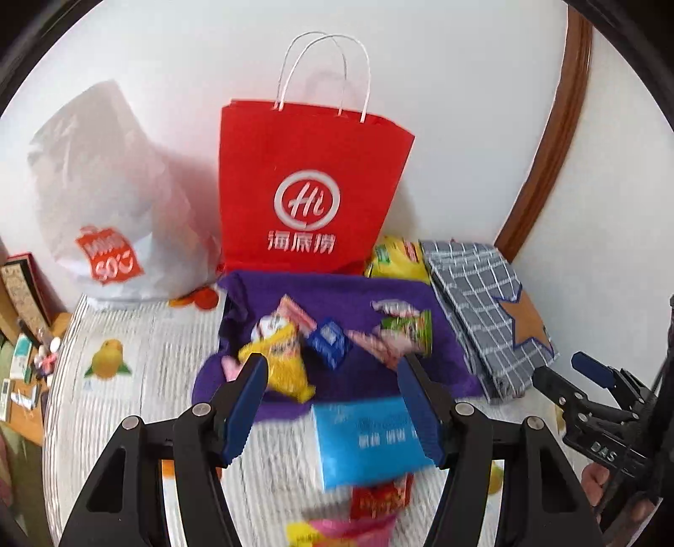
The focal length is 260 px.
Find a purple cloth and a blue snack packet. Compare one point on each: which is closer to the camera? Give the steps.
Purple cloth: pixel (342, 298), depth ≈ 41.0 cm
Blue snack packet: pixel (328, 338), depth ≈ 32.3 cm
Compare the depths: 32.3 < 41.0
Closer to the camera: blue snack packet
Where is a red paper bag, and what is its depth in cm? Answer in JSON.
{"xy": [310, 179], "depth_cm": 29.1}
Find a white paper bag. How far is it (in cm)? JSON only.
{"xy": [118, 223], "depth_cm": 20.5}
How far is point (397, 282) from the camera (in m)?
0.429
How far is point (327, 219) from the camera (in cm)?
33.7
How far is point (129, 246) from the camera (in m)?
0.238
